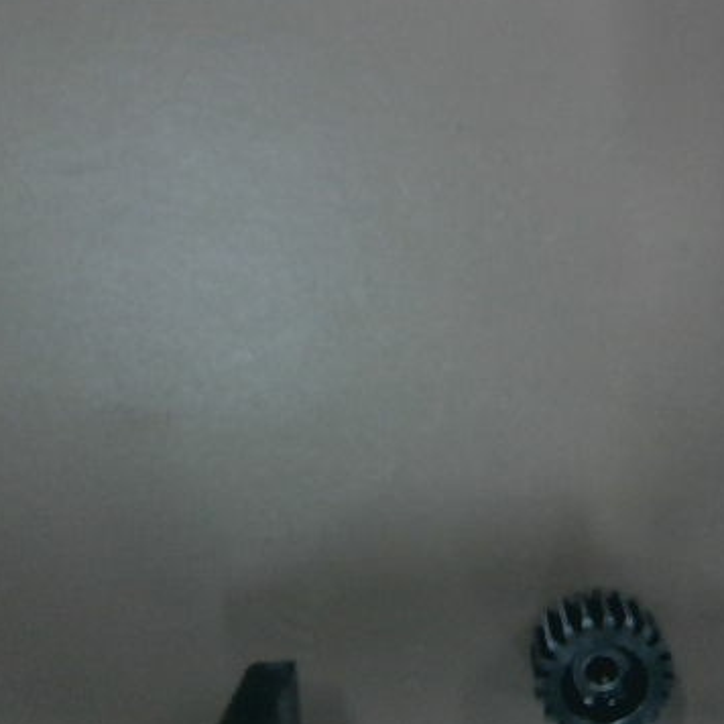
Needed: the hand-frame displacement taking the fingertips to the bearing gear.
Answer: 0.3 inches to the right, 0.4 inches up, 0.3 inches back
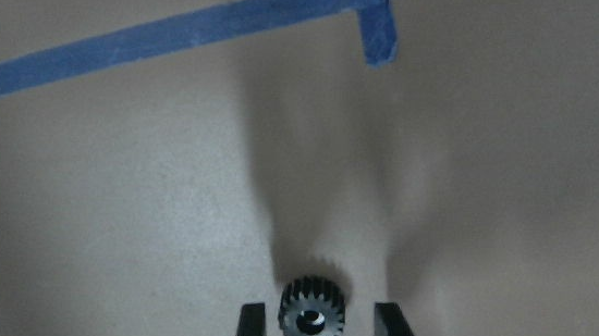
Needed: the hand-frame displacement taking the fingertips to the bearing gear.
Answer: 0.1 inches to the left, 0.4 inches up, 0.0 inches forward
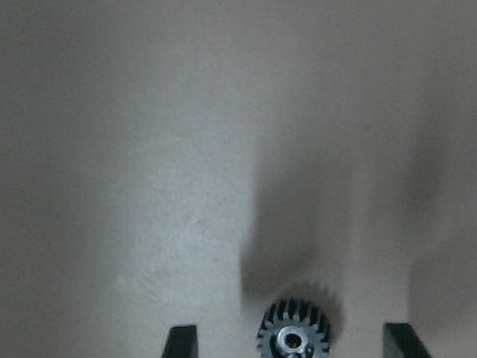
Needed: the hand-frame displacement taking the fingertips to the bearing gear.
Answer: 0.1 inches to the right, 0.1 inches up, 0.3 inches forward
